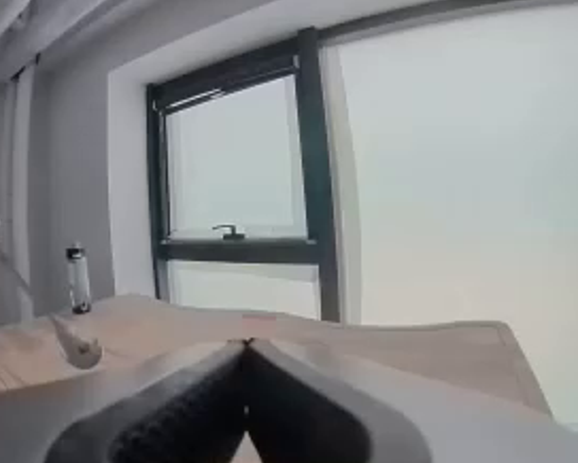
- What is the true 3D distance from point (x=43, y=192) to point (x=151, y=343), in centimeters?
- about 149.8 centimeters
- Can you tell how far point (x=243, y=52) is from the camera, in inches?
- about 52.2 inches
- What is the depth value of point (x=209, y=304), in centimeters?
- about 160.9 centimeters
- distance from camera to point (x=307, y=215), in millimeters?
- about 1261 millimeters
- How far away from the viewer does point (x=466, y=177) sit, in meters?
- about 1.105 meters
